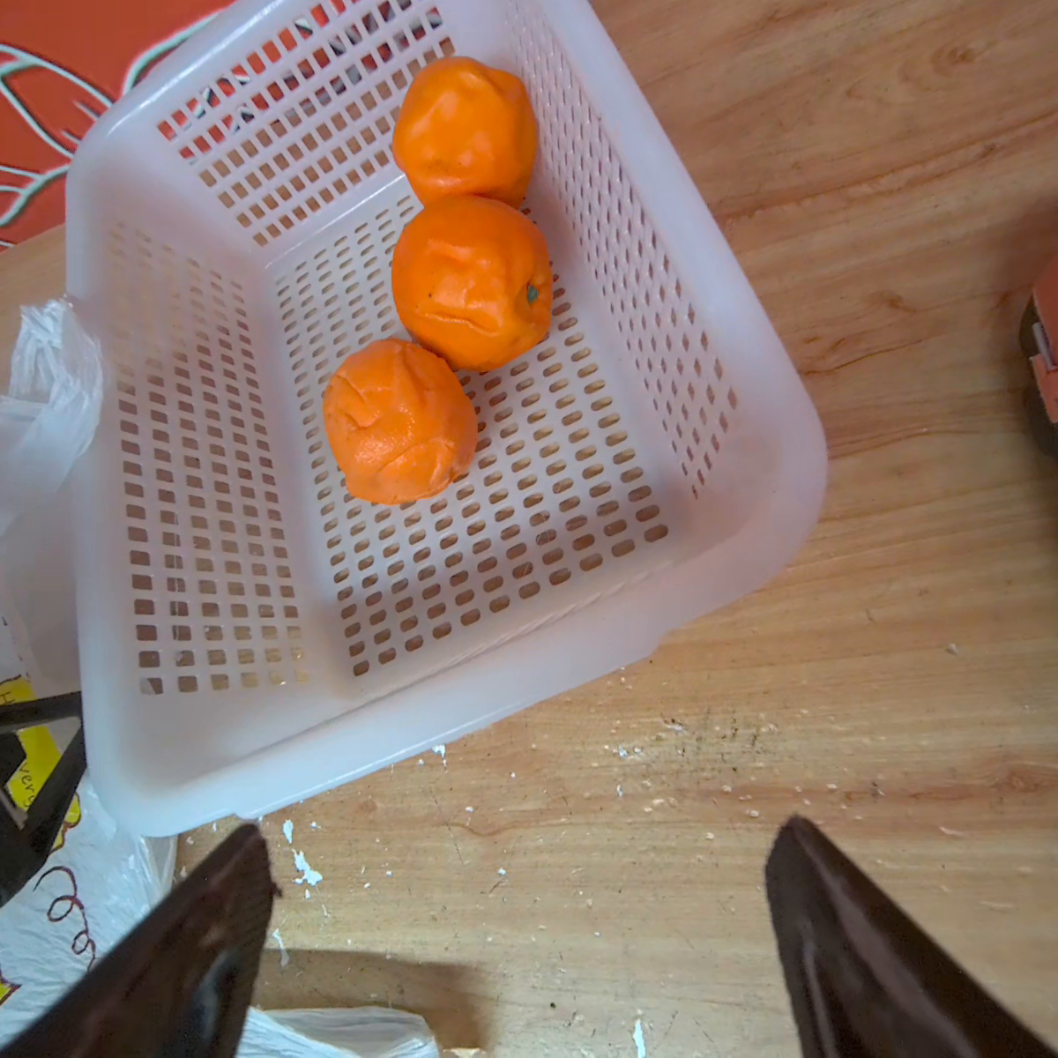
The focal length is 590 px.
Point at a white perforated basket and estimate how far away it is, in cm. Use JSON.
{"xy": [411, 734], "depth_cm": 17.3}
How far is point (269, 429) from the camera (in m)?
0.34
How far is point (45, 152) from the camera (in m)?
0.48
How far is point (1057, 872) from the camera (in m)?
0.20
